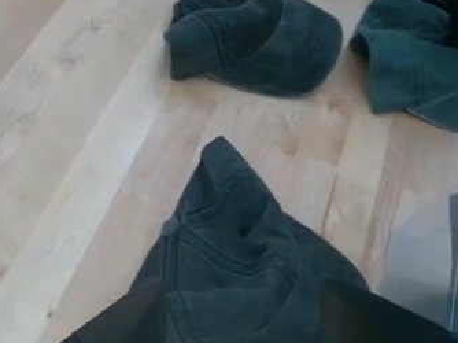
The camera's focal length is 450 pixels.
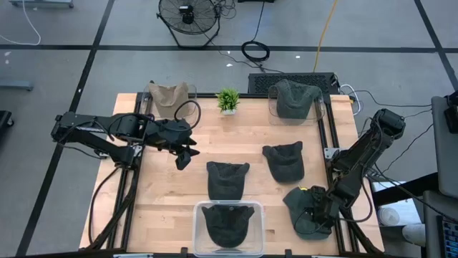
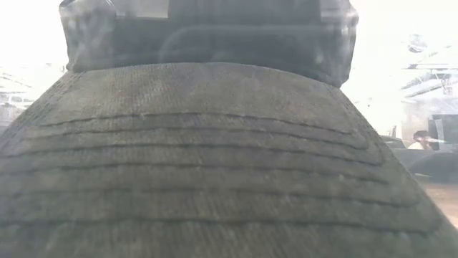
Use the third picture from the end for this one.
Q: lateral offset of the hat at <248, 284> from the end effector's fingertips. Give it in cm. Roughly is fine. 3 centimetres to the right.
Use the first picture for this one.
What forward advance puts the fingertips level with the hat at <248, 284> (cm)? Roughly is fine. 19 centimetres.
